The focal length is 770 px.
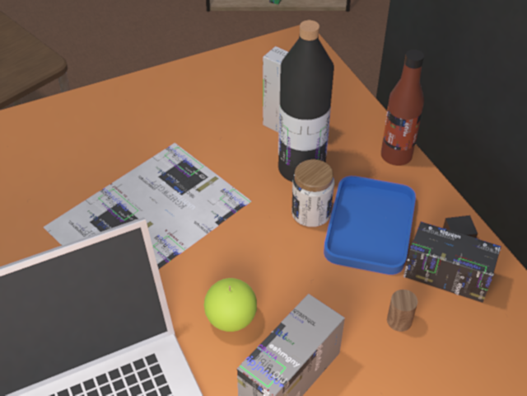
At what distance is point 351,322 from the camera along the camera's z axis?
119.2 centimetres

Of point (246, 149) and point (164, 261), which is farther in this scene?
point (246, 149)

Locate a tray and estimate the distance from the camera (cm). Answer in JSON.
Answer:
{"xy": [370, 225], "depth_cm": 132.0}

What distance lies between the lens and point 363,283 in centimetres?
124.2

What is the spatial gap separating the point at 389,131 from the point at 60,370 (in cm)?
69.0

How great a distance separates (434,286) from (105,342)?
52.4 cm

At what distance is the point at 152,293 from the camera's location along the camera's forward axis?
111.4cm

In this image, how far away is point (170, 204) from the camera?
1355mm

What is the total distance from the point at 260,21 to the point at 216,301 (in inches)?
86.79

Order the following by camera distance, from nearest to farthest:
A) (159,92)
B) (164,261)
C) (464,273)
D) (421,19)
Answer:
(464,273), (164,261), (159,92), (421,19)

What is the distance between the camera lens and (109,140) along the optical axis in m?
1.464

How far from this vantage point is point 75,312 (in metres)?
1.073

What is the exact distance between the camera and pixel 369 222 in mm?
1325

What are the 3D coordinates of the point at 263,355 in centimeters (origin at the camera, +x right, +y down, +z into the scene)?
(-0.1, 21.3, 104.1)

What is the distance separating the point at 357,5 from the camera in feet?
10.603

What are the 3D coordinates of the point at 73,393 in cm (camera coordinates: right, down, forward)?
(-27.2, 28.0, 109.5)

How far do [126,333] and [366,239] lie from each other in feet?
1.421

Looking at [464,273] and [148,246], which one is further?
[464,273]
